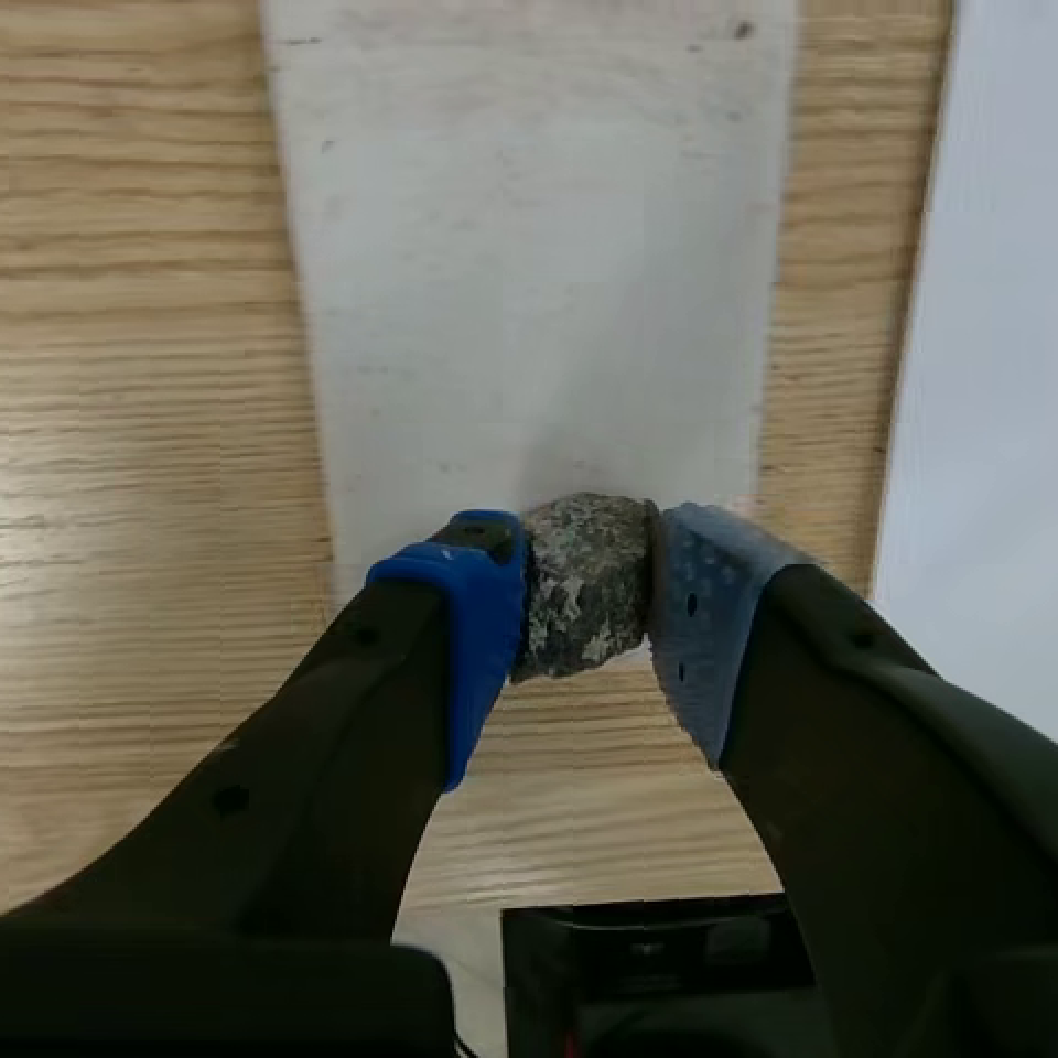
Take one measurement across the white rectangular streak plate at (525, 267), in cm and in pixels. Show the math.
Physical size ≈ 5.9 cm
Edges: (303, 303), (772, 303)
Size in pixels = 772 - 303 = 469 px
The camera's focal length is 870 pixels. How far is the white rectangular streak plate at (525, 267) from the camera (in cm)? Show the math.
Depth = focal length * physical size / size in pixels = 870 * 5.9 / 469 = 10.9 cm
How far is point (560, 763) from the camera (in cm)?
15.9
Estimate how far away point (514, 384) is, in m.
0.11
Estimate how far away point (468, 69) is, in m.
0.10
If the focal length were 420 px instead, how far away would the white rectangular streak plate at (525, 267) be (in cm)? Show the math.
Depth = focal length * physical size / size in pixels = 420 * 5.9 / 469 = 5.3 cm
